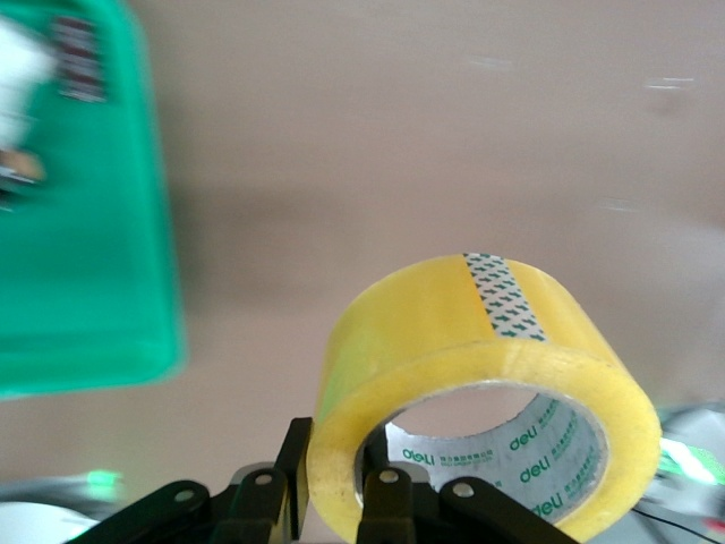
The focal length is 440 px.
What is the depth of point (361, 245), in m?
0.449
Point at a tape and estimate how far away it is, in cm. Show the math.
Position in the image: (471, 320)
Edges: (318, 398), (644, 396)
Size in pixels = √((644 - 318)² + (398 - 396)²) = 326 px
Actual size ≈ 9.6 cm
Distance from the camera = focal length × actual size / size in pixels = 440 × 9.6 / 326 = 13.0 cm
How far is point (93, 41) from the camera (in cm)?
29.1
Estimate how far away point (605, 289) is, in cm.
58.3
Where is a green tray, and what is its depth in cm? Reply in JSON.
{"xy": [92, 308], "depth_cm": 40.1}
